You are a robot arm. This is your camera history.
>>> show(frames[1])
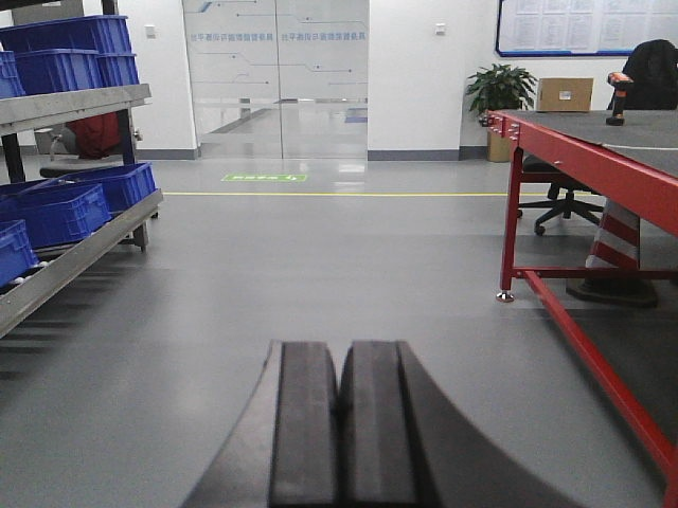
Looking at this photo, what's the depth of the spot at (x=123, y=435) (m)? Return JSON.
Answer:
{"value_m": 1.47}
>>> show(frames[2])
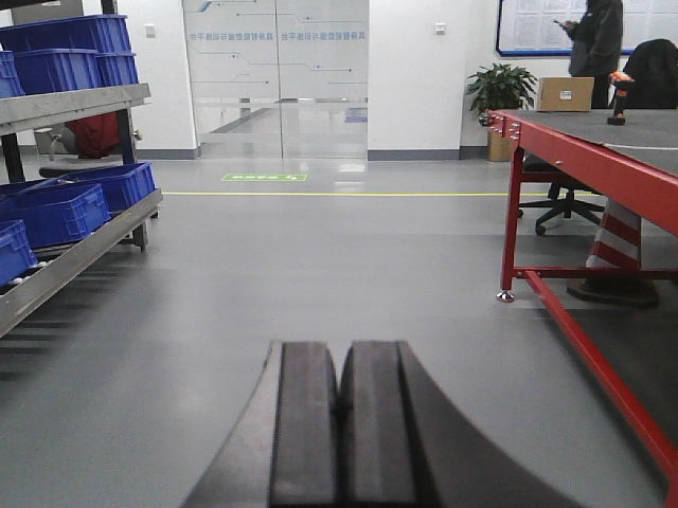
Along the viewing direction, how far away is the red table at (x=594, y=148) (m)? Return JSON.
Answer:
{"value_m": 1.45}
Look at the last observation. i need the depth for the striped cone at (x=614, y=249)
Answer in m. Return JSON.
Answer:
{"value_m": 2.19}
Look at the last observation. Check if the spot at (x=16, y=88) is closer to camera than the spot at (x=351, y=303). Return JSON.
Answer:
{"value": true}
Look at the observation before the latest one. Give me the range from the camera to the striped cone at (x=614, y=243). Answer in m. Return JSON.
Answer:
{"value_m": 2.20}
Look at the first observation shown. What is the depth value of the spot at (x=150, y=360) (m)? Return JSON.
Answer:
{"value_m": 1.84}
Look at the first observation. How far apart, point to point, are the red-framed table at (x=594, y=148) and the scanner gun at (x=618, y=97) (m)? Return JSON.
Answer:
{"value_m": 0.50}
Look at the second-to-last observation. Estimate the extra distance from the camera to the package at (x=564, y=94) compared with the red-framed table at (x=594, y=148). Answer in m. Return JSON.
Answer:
{"value_m": 0.90}
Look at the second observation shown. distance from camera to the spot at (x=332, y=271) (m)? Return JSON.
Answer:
{"value_m": 2.56}
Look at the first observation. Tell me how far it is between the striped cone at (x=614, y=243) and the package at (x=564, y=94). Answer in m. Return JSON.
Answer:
{"value_m": 0.71}
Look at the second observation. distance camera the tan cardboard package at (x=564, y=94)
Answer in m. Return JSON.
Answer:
{"value_m": 2.35}
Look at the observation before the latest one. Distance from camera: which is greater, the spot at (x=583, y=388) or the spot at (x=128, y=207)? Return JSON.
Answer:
{"value": "spot at (x=128, y=207)"}
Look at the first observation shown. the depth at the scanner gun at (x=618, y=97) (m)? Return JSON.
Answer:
{"value_m": 1.82}
